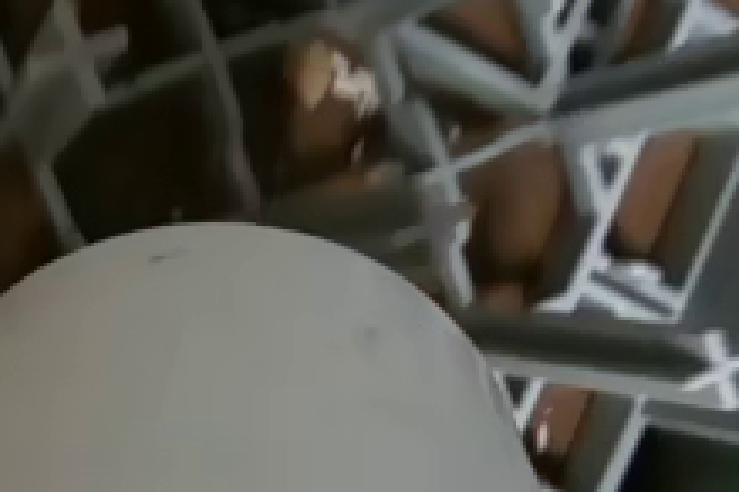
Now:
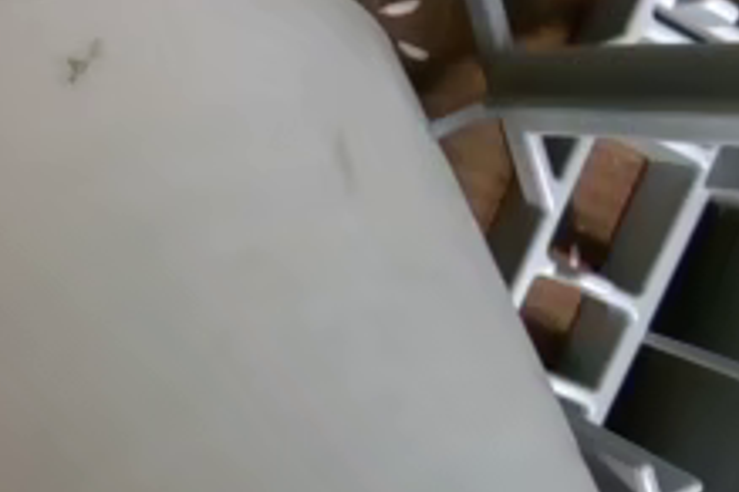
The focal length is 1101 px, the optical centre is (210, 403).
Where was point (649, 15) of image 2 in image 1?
[587, 276]
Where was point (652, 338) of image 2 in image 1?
out of view
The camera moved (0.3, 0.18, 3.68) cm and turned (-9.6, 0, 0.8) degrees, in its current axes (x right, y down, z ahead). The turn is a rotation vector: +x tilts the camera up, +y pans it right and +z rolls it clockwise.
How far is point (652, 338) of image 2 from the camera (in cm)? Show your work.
In image 1: out of view, so can't triangulate
Depth by eye ~ 22.1 cm
